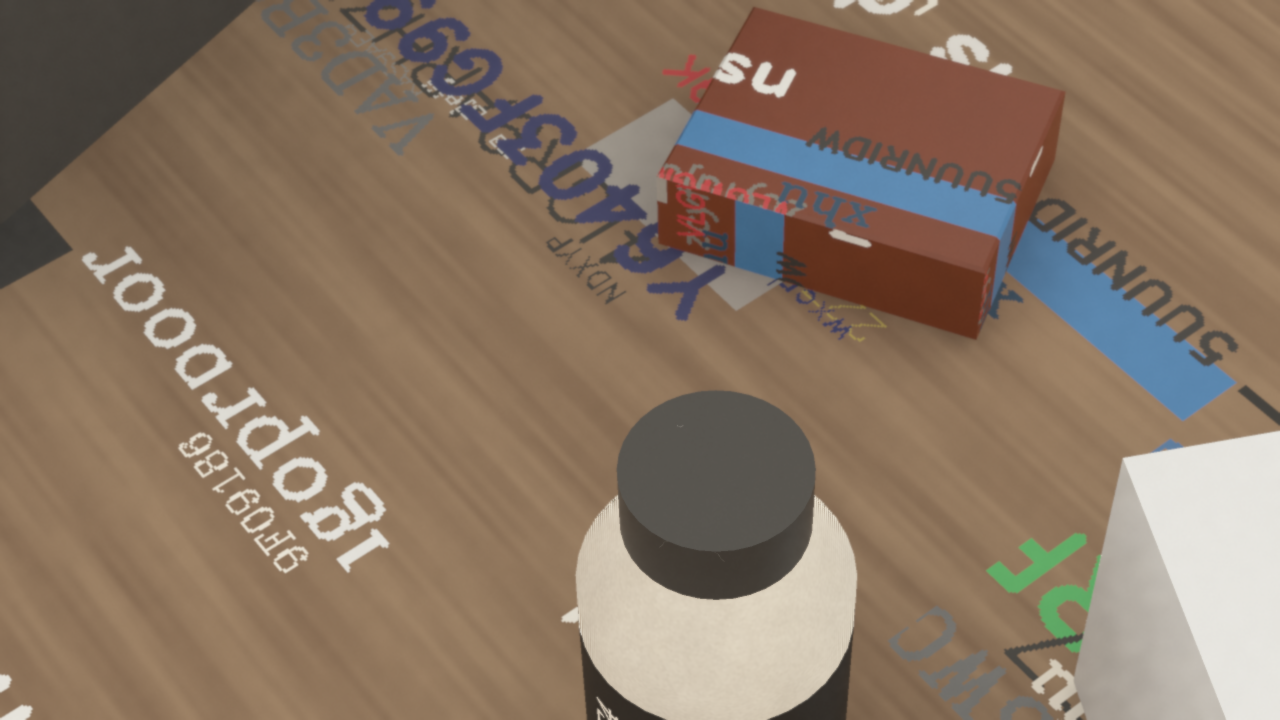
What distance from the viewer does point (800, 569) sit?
0.37 m

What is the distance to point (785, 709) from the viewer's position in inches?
14.90

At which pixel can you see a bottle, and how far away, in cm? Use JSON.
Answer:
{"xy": [716, 573], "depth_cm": 35.7}

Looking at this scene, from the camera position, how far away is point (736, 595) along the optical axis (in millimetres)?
362

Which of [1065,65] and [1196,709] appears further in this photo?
[1065,65]

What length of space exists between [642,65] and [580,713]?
170 mm

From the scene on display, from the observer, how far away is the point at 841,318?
1.644 ft

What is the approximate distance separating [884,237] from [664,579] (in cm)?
14.3

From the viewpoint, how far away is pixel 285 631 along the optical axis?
456 millimetres

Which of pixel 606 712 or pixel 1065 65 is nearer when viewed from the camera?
pixel 606 712

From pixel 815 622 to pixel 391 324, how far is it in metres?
0.16

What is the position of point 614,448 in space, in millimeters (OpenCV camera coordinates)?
(-5, 18, 481)

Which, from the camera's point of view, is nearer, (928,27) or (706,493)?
(706,493)

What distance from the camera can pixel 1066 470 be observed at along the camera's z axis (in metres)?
0.47

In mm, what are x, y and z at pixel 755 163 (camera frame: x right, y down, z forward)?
(24, -41, 498)

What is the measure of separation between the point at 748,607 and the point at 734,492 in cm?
1.9

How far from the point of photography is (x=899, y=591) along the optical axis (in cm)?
45.9

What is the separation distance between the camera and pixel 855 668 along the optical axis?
0.45 metres
